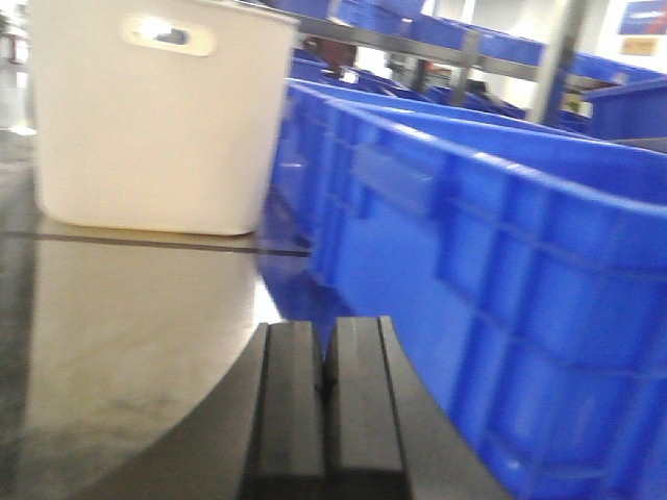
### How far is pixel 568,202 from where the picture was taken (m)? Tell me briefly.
Measured from the camera, pixel 568,202 is 0.223 m away.

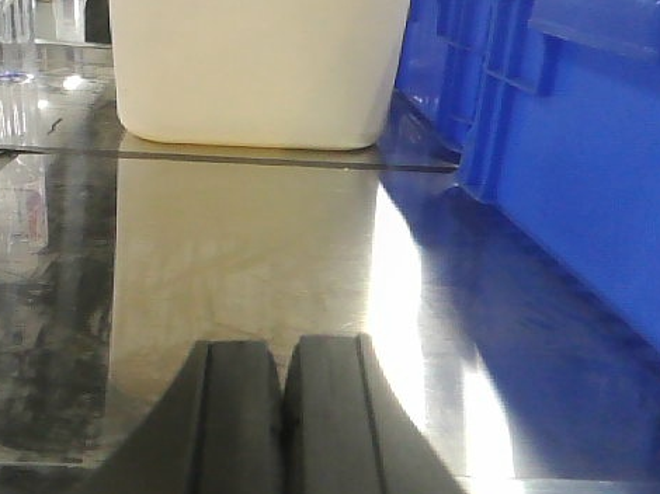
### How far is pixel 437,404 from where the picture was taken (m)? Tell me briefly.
Measured from the camera, pixel 437,404 is 0.268 m away.

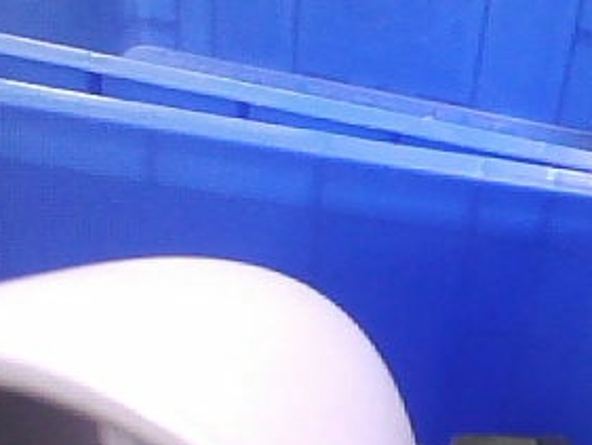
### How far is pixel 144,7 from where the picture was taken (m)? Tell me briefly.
Measured from the camera, pixel 144,7 is 0.794 m away.

